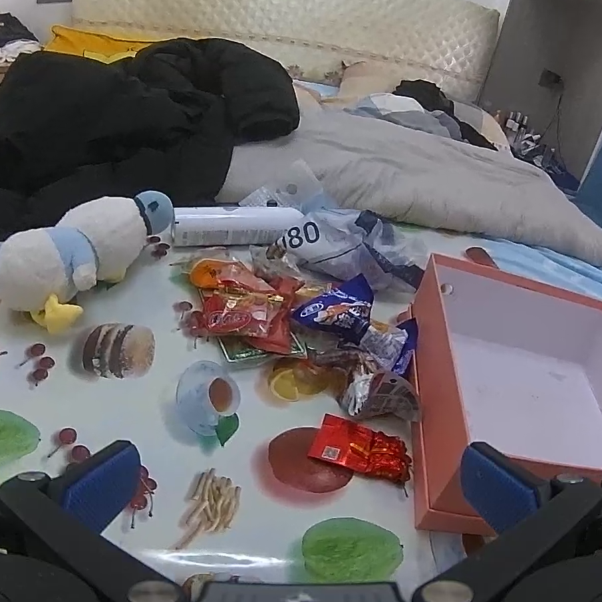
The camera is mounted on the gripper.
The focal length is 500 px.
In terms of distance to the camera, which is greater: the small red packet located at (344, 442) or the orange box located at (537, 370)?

the orange box

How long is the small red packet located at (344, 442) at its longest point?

4.1 in

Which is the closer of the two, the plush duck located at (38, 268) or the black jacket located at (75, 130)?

the plush duck

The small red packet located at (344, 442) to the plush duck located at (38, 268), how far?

15.2 in

